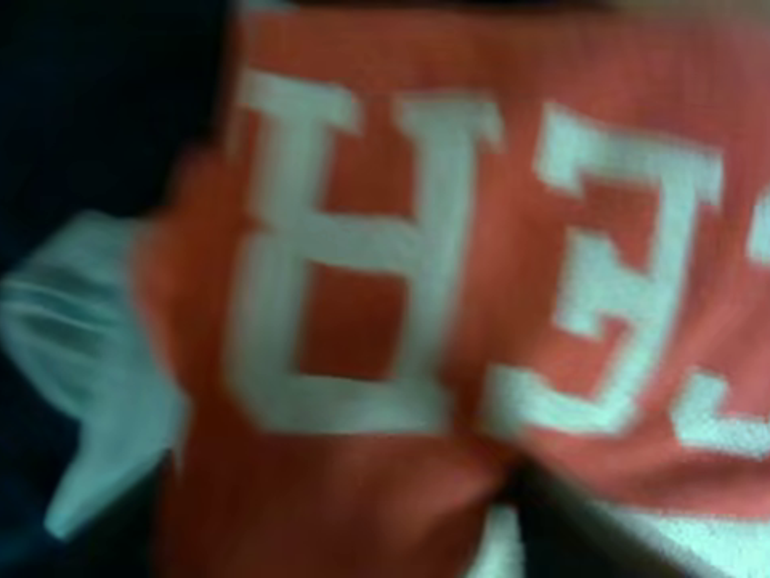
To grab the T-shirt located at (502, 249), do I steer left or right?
right
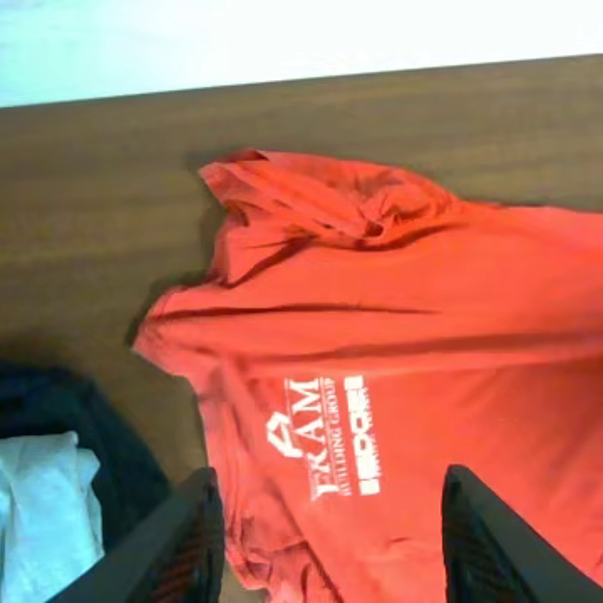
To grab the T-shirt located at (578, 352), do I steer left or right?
right
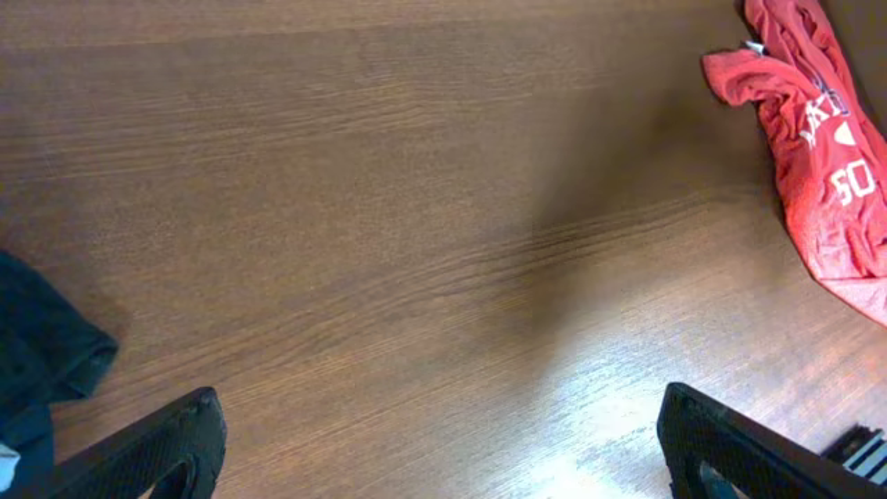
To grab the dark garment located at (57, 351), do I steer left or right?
left
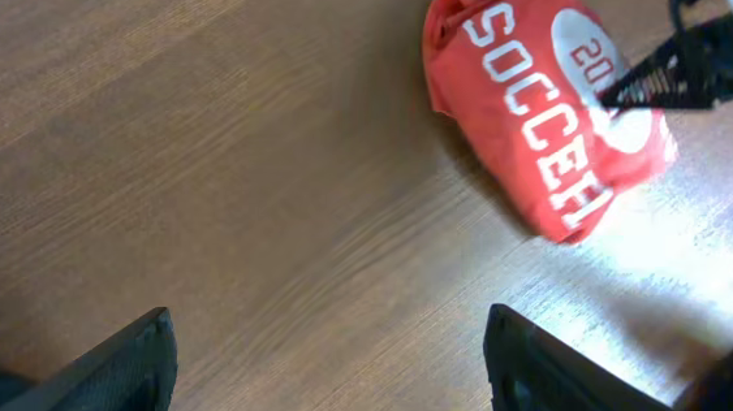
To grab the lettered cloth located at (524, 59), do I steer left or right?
right
